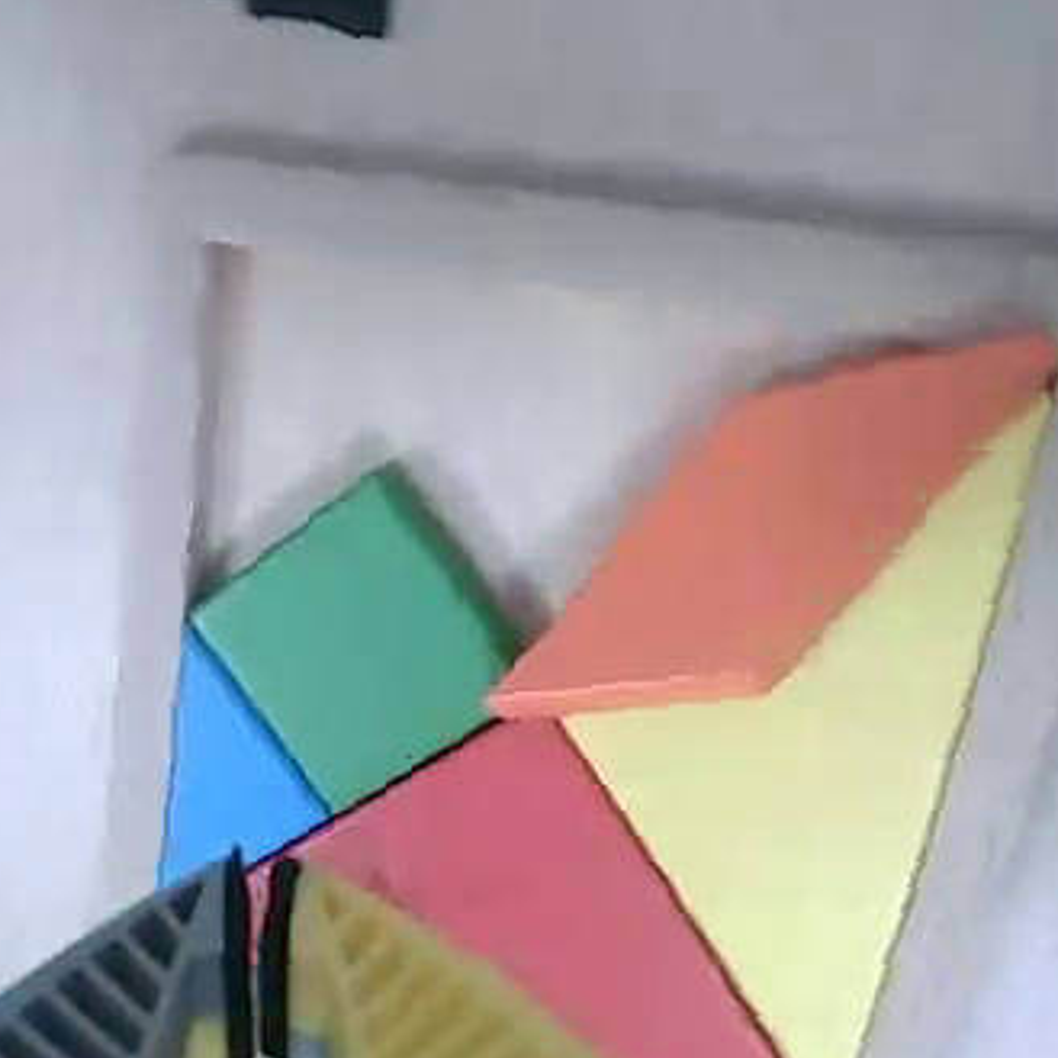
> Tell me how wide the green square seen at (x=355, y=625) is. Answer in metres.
Just about 0.037 meters.
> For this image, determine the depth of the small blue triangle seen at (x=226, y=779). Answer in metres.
I'd estimate 0.212 meters.
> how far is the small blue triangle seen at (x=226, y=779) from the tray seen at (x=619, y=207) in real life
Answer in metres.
Estimated: 0.094 meters.
